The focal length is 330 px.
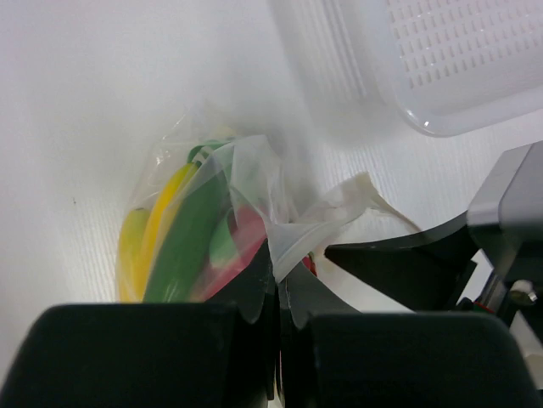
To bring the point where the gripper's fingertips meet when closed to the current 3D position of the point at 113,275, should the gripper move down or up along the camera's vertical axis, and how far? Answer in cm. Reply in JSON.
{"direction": "down", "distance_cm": 4.8}

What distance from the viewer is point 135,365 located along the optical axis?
0.101 ft

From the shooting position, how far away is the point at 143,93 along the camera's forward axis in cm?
30.1

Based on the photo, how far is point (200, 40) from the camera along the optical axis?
0.987 ft

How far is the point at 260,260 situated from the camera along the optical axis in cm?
11.7

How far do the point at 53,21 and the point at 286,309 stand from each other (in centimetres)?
34.8

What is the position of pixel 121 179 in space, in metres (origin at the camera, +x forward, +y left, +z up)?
(0.306, 0.143, 0.023)

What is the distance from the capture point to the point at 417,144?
32.3cm

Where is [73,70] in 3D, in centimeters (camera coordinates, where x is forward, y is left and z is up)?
(29.5, 18.2, 12.1)

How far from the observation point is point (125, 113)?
30.1 centimetres

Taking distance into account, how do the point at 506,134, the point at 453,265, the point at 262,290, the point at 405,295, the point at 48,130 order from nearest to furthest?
the point at 262,290
the point at 453,265
the point at 405,295
the point at 48,130
the point at 506,134

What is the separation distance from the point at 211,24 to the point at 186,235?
19.8cm

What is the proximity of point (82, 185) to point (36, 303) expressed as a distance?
0.120m

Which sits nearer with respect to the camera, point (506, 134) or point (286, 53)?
point (286, 53)

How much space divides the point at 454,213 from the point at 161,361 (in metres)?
0.356

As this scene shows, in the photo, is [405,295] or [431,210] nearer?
[405,295]

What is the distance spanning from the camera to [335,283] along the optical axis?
0.329 metres

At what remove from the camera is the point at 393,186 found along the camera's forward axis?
325 mm

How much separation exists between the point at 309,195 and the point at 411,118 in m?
0.126

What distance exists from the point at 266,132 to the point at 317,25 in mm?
110

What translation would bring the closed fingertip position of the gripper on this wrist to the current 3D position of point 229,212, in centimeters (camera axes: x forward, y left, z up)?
(9.0, 3.4, 1.4)

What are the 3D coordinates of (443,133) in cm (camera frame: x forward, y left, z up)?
(22.0, -11.2, 4.7)

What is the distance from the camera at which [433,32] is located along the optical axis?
315 mm

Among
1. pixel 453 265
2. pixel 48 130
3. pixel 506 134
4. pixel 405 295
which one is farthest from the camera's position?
pixel 506 134

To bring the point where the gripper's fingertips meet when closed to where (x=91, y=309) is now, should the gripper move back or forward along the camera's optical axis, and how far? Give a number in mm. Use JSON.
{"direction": "back", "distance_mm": 115}

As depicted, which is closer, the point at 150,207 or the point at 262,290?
the point at 262,290

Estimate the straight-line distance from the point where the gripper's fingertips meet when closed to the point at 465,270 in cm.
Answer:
10.3
